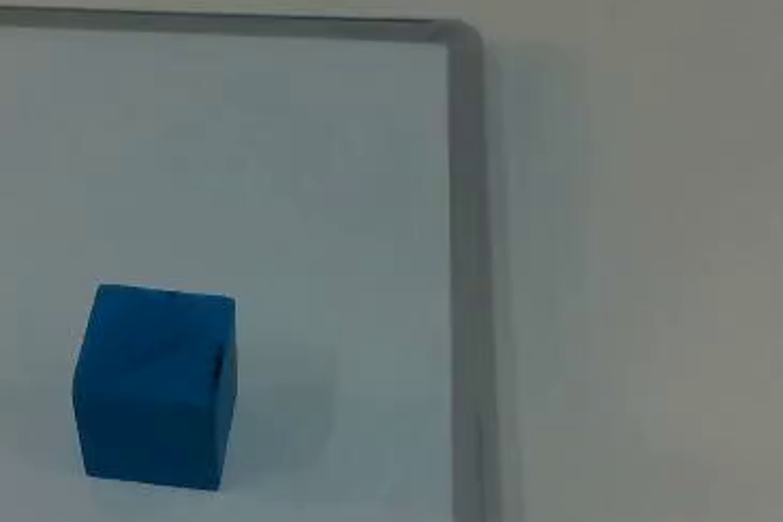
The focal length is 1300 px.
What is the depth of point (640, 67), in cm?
62.3
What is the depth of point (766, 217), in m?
0.56
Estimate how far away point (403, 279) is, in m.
0.53
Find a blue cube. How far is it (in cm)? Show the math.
Pixel: (155, 381)
Endpoints: (143, 481), (166, 290)
Size in pixels = sqrt((166 - 143)^2 + (481 - 290)^2) = 192 px
Real size: about 6.9 cm
Depth = focal length * real size / size in pixels = 1300 * 6.9 / 192 = 46.7 cm
